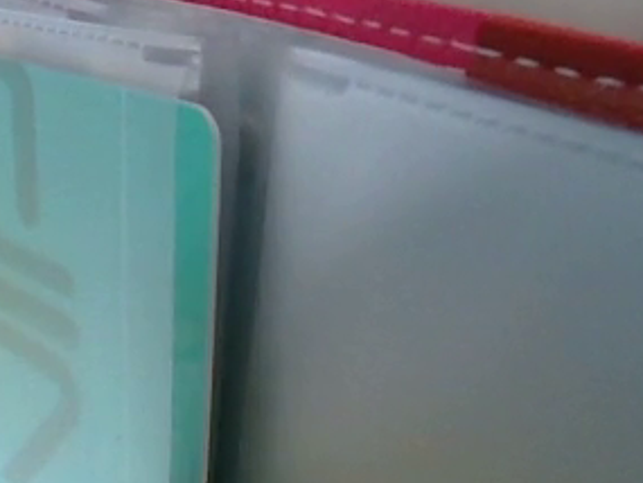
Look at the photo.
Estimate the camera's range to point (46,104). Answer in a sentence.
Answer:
That's 88 millimetres.
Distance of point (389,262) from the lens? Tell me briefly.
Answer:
Looks like 76 millimetres.
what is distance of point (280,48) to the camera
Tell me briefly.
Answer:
Estimated at 79 millimetres.
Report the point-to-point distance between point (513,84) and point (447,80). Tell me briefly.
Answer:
Around 5 millimetres, point to point.
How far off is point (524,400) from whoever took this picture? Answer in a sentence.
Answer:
It's 71 millimetres away.
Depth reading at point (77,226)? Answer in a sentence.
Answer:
It's about 89 millimetres away.
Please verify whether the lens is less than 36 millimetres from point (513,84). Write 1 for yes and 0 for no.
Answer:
0
